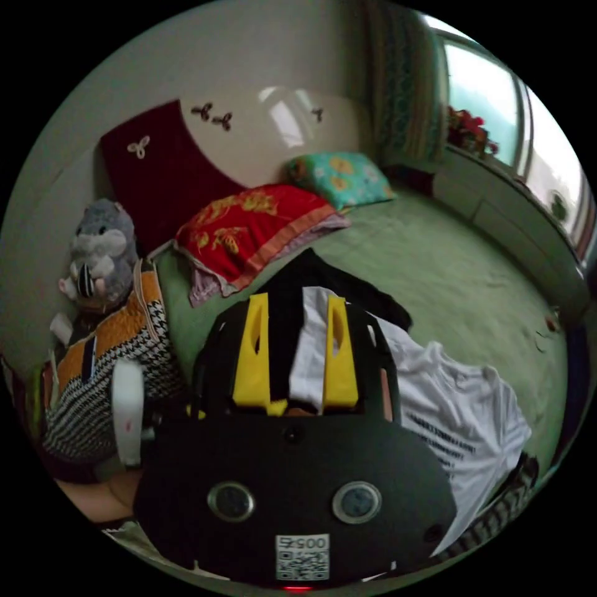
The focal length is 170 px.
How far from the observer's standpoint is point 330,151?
779 mm

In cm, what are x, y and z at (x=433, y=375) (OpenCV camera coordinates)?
(29.5, 16.2, 29.8)

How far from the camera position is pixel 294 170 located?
0.699m

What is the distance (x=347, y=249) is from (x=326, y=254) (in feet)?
0.267

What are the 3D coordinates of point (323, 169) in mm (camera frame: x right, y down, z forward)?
(102, -601, 648)

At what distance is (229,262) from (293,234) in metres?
0.231

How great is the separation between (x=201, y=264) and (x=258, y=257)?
6.79 inches

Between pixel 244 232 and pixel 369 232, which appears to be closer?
pixel 244 232

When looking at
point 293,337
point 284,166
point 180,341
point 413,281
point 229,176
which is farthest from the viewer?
point 284,166

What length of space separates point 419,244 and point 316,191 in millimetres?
491

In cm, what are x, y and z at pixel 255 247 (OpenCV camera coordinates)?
(-13.8, -16.9, 51.1)

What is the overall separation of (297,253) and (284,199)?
0.741ft

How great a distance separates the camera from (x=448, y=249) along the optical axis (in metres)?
0.580

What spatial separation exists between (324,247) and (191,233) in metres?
0.455

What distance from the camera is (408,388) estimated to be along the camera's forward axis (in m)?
0.289

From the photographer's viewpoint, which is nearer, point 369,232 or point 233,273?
point 233,273

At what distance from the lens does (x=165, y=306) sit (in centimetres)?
45.4

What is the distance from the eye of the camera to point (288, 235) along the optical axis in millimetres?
558

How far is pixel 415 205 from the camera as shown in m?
0.827

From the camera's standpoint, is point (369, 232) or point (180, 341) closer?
point (180, 341)

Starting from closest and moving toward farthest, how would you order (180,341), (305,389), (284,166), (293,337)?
1. (305,389)
2. (293,337)
3. (180,341)
4. (284,166)

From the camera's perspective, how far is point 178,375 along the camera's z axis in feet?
1.571

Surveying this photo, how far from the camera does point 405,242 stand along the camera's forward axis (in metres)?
0.599
